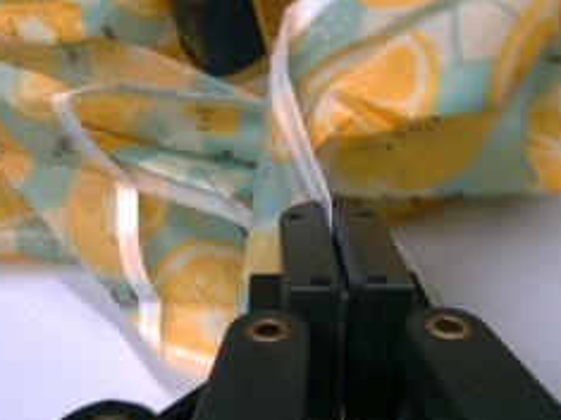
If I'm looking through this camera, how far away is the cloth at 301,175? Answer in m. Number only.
0.122
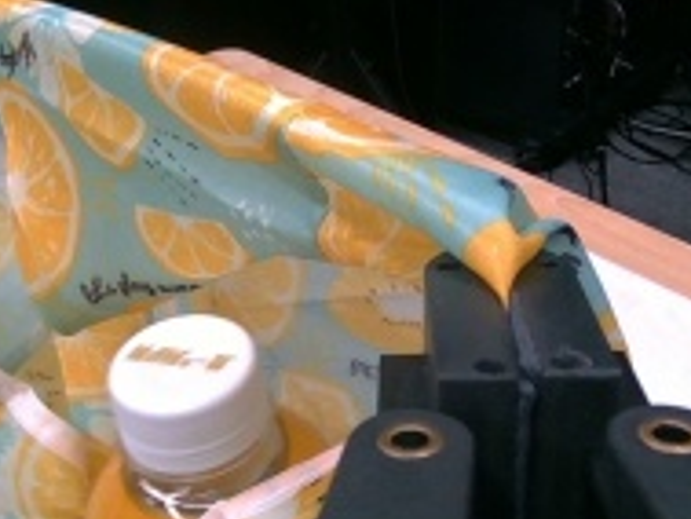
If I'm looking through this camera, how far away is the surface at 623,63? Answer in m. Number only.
1.940
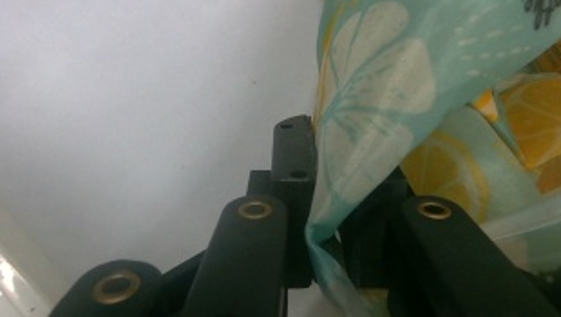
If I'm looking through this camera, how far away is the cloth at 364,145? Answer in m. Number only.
0.074
